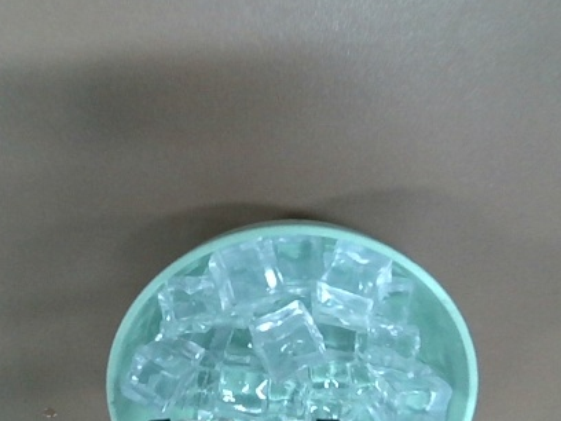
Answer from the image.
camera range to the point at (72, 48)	8.1 in
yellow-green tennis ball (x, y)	no yellow-green tennis ball in view
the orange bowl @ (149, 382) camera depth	can't see any orange bowl
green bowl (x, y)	(455, 374)
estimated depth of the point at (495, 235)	8.9 in
